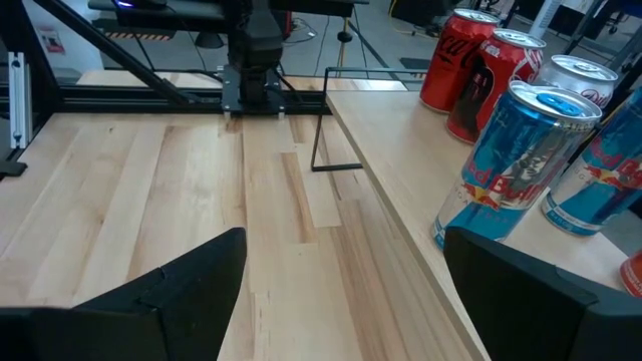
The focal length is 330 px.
What's the straight-line gap from fingertip to the tall blue can at x=596, y=191? No need to be exact.
Answer: roughly 28 cm
What is the remaining forward travel for the fingers to reach the red can at x=468, y=28? No need to be exact.
Answer: roughly 32 cm
how much sideways and how much vertical for the gripper to target the red can at x=468, y=28
No need to be exact.
Answer: 17 cm right / 9 cm up
